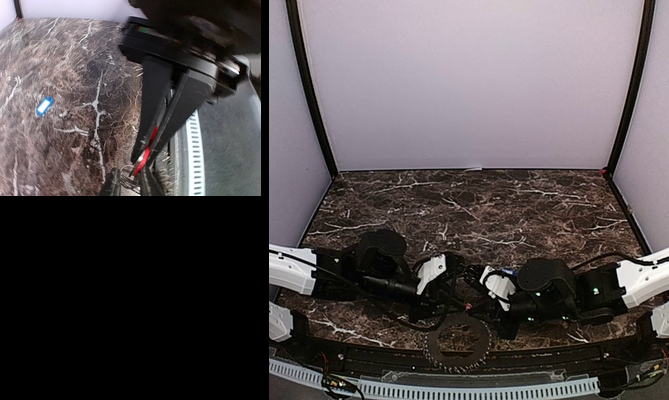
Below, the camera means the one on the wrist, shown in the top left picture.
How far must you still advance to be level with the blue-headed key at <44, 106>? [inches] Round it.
about 7in

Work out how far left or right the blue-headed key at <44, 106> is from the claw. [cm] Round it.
left: 18cm

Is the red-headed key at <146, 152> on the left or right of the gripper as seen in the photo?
right

